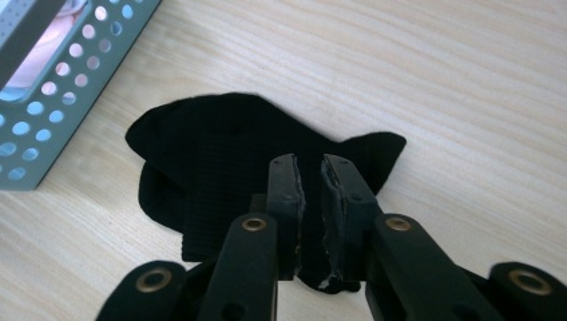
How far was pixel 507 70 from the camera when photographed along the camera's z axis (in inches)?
7.70

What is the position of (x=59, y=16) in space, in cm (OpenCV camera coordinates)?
(-17.3, -11.1, 22.3)

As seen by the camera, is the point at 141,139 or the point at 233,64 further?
the point at 233,64

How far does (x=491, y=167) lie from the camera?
0.603 feet

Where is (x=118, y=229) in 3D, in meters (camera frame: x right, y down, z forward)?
(-0.115, 0.048, 0.201)

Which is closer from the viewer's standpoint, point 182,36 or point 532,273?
point 532,273

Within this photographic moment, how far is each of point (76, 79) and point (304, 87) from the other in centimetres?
15.7

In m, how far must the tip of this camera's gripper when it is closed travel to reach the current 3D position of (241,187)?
0.073

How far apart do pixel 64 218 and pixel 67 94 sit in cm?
8.8

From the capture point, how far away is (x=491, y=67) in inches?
7.76

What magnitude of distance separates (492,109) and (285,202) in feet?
0.607

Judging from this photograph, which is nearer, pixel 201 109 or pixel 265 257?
pixel 265 257

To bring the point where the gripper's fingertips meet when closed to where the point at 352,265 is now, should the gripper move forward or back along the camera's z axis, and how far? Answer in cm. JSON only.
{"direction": "back", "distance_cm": 3.5}

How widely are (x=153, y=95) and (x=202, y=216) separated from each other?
0.107 meters

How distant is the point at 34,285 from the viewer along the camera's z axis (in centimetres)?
19.9

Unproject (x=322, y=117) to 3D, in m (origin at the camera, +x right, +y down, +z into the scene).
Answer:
(0.028, -0.030, 0.202)

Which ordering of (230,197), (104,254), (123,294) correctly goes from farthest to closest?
(104,254) > (230,197) > (123,294)

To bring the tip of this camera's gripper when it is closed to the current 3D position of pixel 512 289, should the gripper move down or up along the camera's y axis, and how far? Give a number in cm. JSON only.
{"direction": "down", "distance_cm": 1.7}

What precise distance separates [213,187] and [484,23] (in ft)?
0.717

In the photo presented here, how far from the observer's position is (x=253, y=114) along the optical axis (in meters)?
0.200

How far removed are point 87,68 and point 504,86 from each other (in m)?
0.286

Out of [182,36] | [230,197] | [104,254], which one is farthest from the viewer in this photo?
[182,36]

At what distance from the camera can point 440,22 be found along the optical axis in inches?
8.17

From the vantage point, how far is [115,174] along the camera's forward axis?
21.0cm

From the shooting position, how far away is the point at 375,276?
0.233 feet

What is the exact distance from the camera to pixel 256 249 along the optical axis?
2.48 inches

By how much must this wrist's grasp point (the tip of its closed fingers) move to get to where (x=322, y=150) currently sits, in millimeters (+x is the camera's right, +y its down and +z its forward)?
(17, -13, 79)
